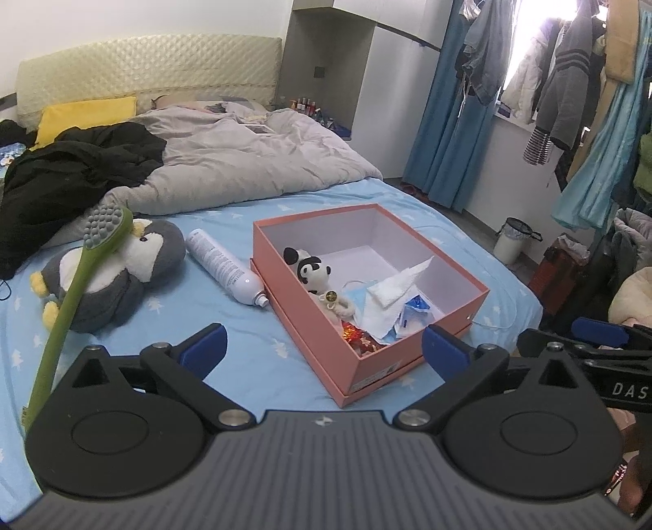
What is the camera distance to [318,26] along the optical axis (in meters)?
1.782

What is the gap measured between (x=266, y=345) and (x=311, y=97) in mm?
2160

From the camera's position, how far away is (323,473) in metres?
0.045

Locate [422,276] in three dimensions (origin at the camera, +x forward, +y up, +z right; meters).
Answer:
(0.630, -0.043, 0.205)

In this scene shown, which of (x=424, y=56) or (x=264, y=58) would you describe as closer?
(x=264, y=58)

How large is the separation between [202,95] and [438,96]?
1.812m

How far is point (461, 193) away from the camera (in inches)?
92.36

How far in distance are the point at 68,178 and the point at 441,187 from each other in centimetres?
248.6

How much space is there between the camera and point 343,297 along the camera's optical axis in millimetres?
580

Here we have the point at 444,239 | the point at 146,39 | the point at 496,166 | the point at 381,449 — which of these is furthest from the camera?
the point at 496,166

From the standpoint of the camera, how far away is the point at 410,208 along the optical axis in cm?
101.2

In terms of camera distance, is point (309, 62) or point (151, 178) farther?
point (309, 62)

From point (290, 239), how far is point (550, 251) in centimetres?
156.2

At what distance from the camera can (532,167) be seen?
184.1 centimetres

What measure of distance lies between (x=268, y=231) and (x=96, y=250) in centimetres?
32.7

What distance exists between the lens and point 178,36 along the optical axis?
1355 millimetres

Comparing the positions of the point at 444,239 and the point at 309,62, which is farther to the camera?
the point at 309,62

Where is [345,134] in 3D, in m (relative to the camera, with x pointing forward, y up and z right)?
(2.030, 0.855, 0.134)

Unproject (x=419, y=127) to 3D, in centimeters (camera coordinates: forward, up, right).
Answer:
(237.8, 110.1, 79.8)

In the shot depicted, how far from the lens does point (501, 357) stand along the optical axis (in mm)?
80

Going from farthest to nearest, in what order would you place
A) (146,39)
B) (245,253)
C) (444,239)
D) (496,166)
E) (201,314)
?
(496,166), (146,39), (444,239), (245,253), (201,314)

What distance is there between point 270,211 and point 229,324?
39.4 centimetres

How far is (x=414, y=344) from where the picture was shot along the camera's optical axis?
405mm
